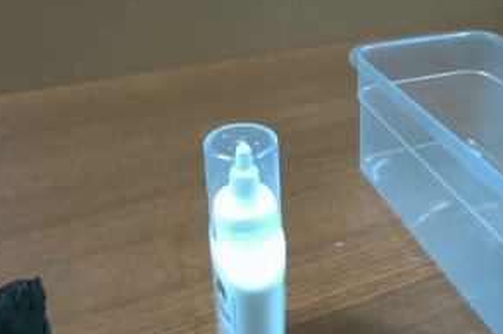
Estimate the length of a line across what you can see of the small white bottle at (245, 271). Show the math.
True size ~ 2.8 cm
Endpoints: (213, 274), (284, 269)
Size in pixels = sqrt((284 - 213)**2 + (274 - 269)**2) = 71 px
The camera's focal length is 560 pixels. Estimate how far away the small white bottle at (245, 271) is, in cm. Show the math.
Distance = focal length * true size / size in pixels = 560 * 2.8 / 71 = 22.1 cm
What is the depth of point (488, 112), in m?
0.462
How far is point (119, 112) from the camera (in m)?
0.533
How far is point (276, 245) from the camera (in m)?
0.227
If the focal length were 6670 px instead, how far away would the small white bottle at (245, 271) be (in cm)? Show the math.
Distance = focal length * true size / size in pixels = 6670 * 2.8 / 71 = 263.0 cm
